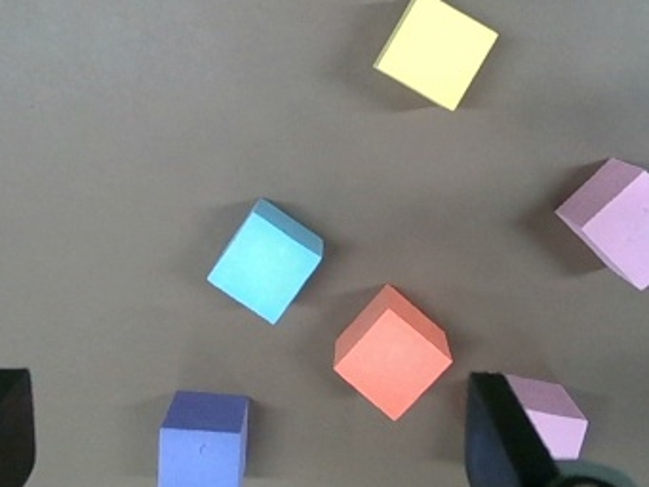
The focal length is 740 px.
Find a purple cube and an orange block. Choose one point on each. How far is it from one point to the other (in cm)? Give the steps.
Purple cube: at (202, 448), depth ≈ 54.4 cm
Orange block: at (393, 350), depth ≈ 52.7 cm
Gap across the image ≈ 15.9 cm
Depth gap = 54.4 - 52.7 = 1.7 cm
Total distance = √(gap across the image² + depth gap²) = √(15.9² + 1.7²) = 16.0 cm
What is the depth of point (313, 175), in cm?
57.8
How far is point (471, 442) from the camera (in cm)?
14.7
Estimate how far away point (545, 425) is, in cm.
52.8
